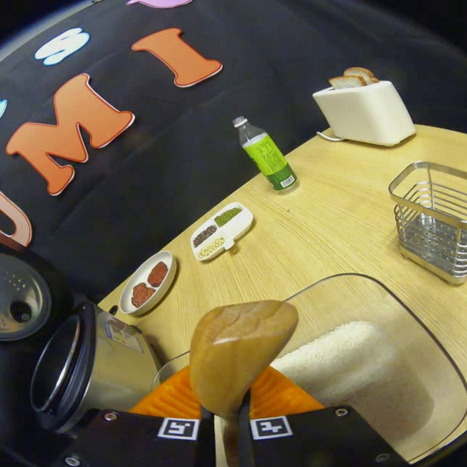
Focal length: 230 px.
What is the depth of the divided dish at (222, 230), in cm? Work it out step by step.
Actual span ~ 16.5 cm
Edges: (194, 255), (249, 209)
Apparent span = sqrt((249 - 194)**2 + (255 - 209)**2) = 72 px
Distance from the camera = focal length * actual span / apparent span = 230 * 16.5 / 72 = 52.7 cm
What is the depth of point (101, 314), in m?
0.289
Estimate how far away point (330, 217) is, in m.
0.341
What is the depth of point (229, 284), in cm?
38.4
